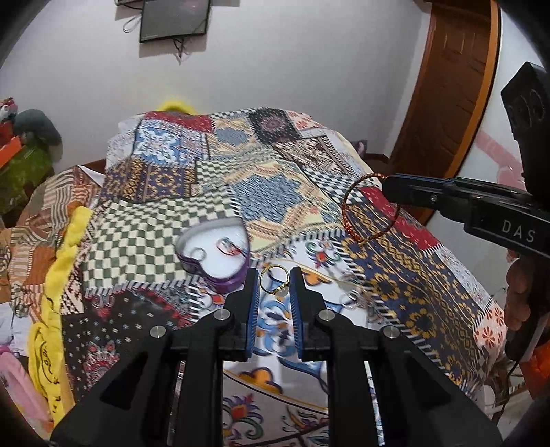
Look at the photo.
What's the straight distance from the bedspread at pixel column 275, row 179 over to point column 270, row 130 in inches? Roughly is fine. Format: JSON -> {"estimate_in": 15}
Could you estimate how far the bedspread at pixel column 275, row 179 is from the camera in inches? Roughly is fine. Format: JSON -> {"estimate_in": 16}
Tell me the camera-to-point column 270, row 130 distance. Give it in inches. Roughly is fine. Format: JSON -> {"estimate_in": 27}
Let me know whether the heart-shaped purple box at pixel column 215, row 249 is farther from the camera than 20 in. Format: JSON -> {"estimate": false}
